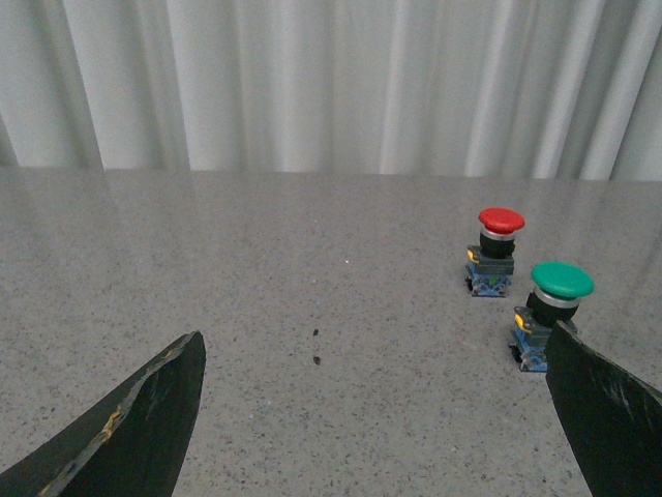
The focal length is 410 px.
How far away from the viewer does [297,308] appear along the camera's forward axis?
0.364 meters

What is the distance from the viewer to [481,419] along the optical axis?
0.263 metres

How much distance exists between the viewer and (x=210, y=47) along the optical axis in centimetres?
60.5

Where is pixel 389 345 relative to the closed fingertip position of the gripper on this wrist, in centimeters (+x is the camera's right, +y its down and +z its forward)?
(3.7, 4.9, 22.1)

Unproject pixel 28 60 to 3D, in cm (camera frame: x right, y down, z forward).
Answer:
(-45.4, -29.2, 61.5)

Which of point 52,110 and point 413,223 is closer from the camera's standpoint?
point 413,223

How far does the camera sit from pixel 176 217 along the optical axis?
1.735 feet

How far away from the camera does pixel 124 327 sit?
1.115 feet

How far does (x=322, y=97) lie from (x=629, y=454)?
0.637m

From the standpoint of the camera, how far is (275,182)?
2.135 ft

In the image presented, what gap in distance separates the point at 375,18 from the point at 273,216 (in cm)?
32.2

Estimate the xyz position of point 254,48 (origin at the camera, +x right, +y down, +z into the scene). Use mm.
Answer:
(-113, -309, 614)

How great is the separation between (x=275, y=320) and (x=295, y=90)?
0.410 meters

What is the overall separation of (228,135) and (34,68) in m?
0.302

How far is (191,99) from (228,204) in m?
0.191

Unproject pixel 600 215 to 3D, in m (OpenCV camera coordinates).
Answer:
(0.358, -0.052, 0.543)

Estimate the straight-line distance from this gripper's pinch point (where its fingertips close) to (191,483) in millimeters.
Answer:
183

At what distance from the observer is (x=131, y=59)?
24.59 inches

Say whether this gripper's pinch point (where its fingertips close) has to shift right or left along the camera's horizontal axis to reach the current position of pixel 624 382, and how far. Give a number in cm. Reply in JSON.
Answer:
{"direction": "right", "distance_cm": 4.8}

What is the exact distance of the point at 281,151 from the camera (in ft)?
2.212

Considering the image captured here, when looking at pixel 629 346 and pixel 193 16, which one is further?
pixel 193 16

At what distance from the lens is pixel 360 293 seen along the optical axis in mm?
383

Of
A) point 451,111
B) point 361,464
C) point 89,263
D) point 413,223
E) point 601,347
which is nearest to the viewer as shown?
point 361,464

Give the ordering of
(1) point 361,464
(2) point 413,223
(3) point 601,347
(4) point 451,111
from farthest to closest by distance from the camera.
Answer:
(4) point 451,111, (2) point 413,223, (3) point 601,347, (1) point 361,464

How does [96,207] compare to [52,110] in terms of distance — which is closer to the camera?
[96,207]

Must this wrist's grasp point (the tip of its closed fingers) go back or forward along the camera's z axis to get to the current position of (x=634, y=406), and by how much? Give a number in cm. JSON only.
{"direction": "back", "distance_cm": 2.8}

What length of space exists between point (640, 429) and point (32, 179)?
805 mm
